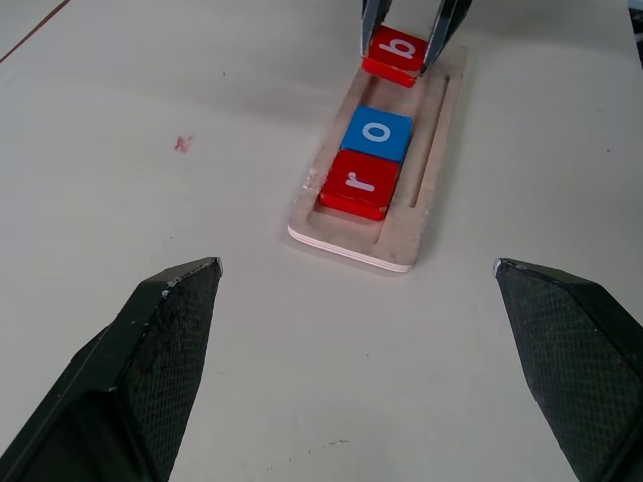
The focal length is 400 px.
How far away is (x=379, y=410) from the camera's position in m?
0.14

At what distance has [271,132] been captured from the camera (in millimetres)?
206

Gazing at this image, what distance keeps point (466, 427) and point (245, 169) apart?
5.71 inches

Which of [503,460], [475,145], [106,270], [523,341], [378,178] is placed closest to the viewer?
[523,341]

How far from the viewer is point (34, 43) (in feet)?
0.76

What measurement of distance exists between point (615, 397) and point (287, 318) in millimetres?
115

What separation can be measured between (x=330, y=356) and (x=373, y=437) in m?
0.03

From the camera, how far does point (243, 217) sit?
0.589ft

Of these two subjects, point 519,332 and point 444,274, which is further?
point 444,274

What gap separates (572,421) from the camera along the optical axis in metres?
0.07

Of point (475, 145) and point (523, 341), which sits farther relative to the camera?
point (475, 145)

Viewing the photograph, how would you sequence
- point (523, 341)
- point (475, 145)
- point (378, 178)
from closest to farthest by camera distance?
point (523, 341) → point (378, 178) → point (475, 145)

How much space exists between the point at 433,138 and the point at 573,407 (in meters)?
0.16

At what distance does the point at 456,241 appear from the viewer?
18.1 centimetres

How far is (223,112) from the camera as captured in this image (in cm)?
21.0

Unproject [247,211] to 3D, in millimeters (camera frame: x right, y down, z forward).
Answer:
(-34, -14, 181)

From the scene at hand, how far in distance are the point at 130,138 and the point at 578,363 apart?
0.20m

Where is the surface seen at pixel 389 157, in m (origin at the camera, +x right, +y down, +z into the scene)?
(0.033, -0.042, 0.193)

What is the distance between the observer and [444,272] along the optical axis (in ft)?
0.57

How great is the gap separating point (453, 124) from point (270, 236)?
0.399 feet

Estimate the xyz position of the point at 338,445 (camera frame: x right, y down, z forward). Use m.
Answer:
(0.005, 0.072, 0.138)

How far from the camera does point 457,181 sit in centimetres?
19.9

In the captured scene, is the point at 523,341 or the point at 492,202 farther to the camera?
the point at 492,202
